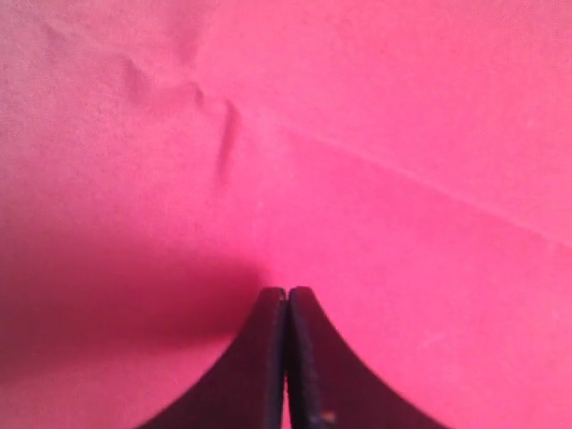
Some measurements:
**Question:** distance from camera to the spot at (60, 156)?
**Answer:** Roughly 105mm from the viewpoint.

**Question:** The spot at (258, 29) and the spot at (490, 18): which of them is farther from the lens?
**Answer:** The spot at (490, 18) lies farther out.

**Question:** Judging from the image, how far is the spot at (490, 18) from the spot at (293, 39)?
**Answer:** 65mm or so.

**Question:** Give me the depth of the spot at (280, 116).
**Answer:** Close to 119mm.

